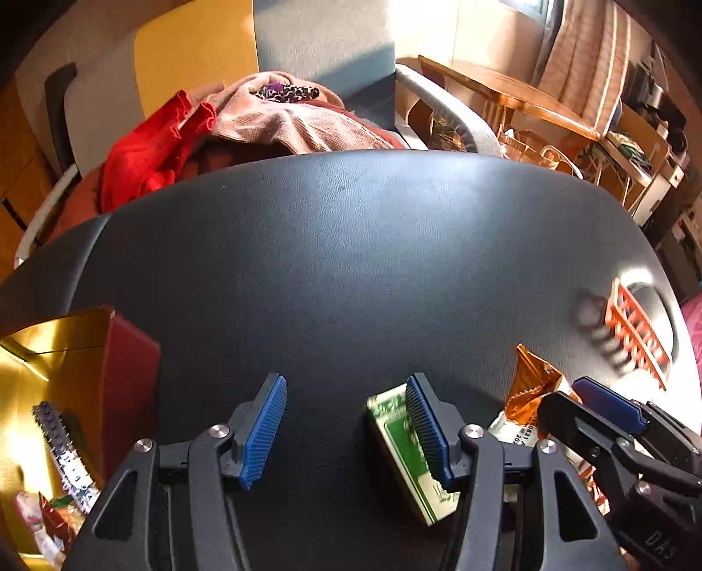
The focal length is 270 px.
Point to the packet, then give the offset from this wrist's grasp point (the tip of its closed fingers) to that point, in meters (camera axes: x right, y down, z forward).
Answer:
(531,387), offset (0.097, 0.007, -0.020)

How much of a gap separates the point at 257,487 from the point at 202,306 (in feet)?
0.42

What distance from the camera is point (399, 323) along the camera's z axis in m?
0.17

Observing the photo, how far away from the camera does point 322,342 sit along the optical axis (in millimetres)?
163

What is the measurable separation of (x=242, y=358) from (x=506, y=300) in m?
0.19

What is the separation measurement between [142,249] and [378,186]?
239mm

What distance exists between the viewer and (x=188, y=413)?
139 millimetres

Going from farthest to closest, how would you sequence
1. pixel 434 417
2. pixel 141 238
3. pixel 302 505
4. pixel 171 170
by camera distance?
1. pixel 171 170
2. pixel 141 238
3. pixel 302 505
4. pixel 434 417

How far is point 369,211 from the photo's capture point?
0.22 meters

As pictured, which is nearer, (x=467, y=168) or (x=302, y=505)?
(x=302, y=505)

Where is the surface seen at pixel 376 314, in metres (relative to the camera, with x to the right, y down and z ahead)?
(0.020, 0.005, 0.171)

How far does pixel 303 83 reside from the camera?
1.565 feet

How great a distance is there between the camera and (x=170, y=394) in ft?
0.47

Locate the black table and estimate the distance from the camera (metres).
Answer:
(351, 246), 0.198 metres

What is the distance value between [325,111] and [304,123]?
5.6 centimetres

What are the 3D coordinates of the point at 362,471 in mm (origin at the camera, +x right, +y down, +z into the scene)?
(9, 89, 126)

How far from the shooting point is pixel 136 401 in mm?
117

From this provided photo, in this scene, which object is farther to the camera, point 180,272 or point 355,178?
point 355,178

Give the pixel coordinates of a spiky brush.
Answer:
(62, 444)

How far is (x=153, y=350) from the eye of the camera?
0.15m
